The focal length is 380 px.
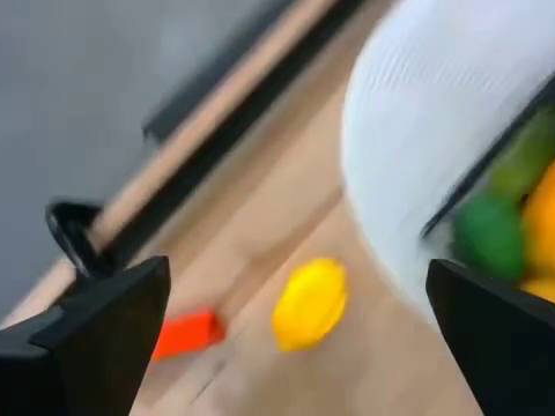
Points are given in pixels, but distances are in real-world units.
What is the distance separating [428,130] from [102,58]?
1365mm

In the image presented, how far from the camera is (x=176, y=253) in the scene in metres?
0.31

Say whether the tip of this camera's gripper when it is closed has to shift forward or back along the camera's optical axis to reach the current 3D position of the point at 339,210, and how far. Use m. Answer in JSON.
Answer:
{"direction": "forward", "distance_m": 0.202}

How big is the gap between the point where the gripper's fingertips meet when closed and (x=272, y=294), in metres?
0.20

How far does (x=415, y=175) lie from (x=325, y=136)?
8.1 centimetres

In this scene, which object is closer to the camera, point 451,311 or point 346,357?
point 451,311

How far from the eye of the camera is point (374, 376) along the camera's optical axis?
29.7 cm

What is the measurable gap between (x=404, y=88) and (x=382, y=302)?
0.18m

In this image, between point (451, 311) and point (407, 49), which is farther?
point (407, 49)

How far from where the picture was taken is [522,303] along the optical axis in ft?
0.25

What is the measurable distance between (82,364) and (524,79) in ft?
1.23

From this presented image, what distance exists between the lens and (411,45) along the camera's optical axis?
1.049ft

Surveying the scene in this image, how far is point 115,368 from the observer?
0.242ft

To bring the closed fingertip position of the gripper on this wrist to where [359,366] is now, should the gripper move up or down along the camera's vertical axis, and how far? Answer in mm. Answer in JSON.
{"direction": "down", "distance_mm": 107}

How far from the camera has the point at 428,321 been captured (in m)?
0.30

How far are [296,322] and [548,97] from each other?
0.27 m

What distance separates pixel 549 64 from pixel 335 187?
20.9cm

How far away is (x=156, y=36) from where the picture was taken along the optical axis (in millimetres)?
1336

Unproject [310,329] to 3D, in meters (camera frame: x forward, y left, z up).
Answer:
(0.282, -0.025, -0.092)

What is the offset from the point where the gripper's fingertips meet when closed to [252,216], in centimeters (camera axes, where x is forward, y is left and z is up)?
(20.5, 3.0, 1.3)

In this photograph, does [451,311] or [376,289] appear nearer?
[451,311]

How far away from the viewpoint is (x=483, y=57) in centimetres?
31.8

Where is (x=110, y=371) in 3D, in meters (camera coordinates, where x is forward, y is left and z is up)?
(0.072, 0.033, -0.032)

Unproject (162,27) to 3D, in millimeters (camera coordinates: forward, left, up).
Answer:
(1336, 413, 650)

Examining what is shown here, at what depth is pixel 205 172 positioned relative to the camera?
0.31m
